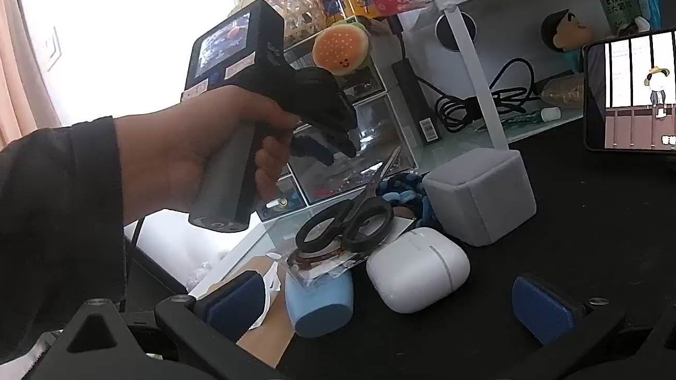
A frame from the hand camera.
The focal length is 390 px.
Q: Tell me how wide the grey cube located at <480, 194> is. Measure in centimetres. No need to be exact.
A: 6 cm
Q: What is the depth value of the grey cube located at <480, 194> (centimetres)? No need to be exact.
A: 21 cm
